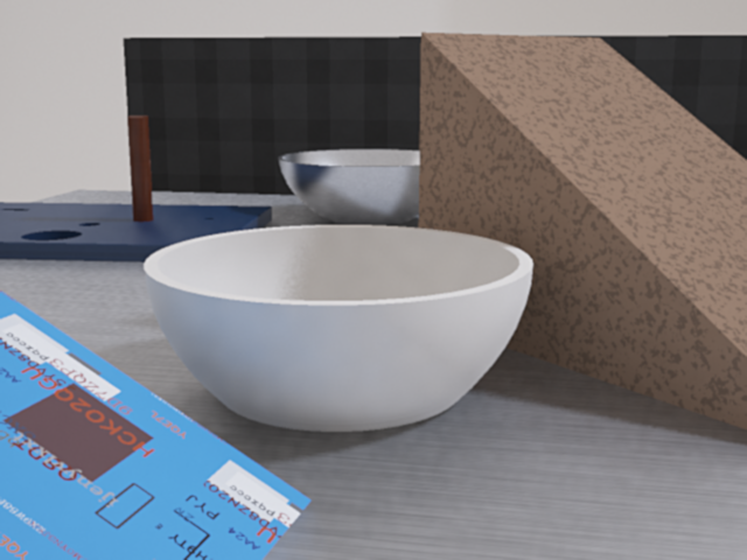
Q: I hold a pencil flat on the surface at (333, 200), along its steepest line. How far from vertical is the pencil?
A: 37°
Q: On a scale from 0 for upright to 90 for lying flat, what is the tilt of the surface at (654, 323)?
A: 0°
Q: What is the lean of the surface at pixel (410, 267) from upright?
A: 18°
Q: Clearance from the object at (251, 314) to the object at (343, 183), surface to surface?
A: 0.217 meters
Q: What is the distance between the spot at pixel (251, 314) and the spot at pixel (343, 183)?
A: 0.341 meters
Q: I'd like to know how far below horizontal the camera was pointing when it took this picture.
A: 13°
